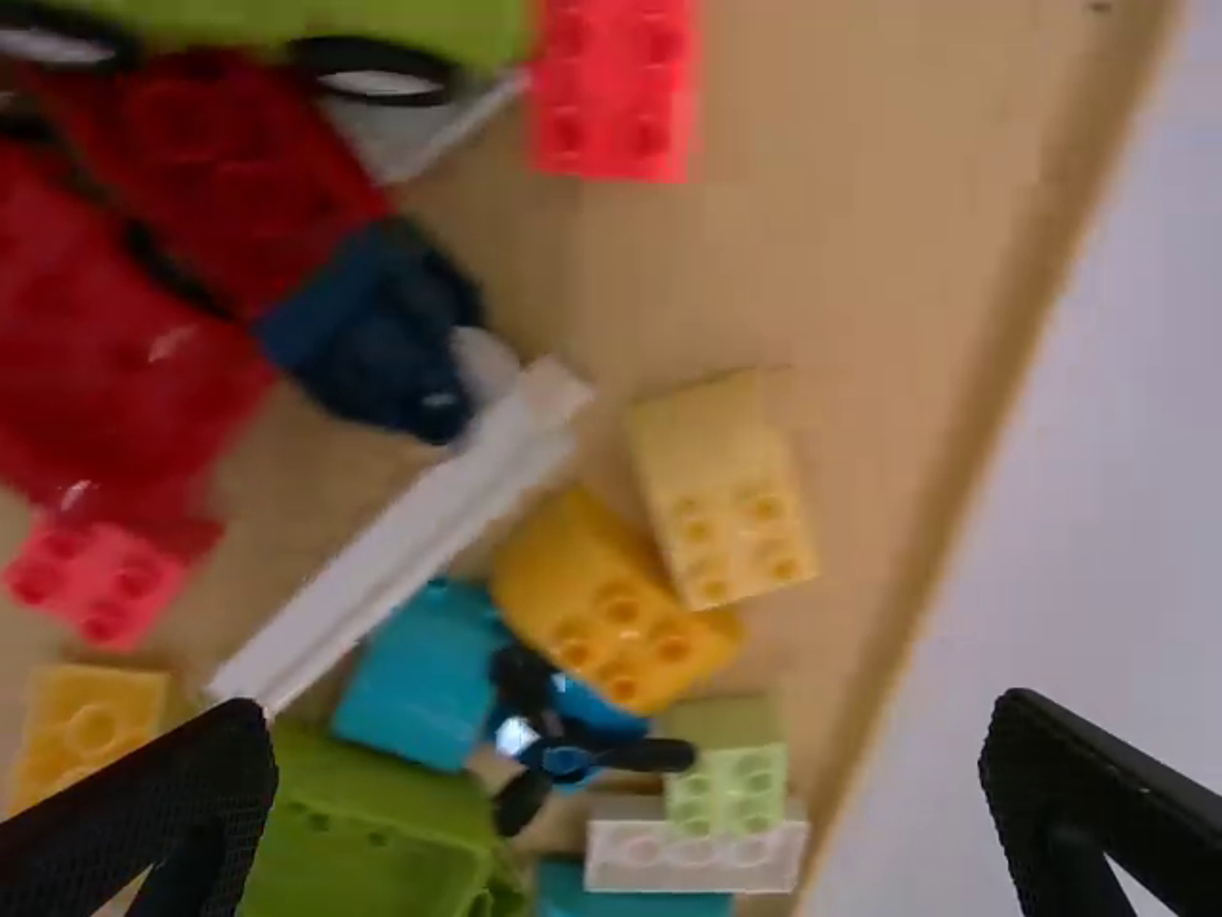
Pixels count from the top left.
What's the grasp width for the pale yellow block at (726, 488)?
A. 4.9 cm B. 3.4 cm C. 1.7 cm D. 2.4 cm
B
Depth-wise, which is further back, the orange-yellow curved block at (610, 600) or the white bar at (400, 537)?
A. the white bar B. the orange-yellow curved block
B
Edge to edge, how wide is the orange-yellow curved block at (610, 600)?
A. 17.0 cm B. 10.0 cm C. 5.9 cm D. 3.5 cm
D
